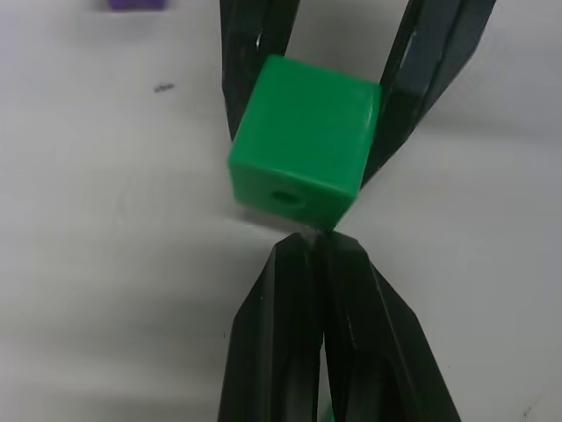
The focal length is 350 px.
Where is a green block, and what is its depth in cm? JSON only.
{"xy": [303, 141], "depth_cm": 7.5}
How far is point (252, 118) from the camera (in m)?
0.08
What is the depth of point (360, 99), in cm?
7.8
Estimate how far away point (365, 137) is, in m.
0.08
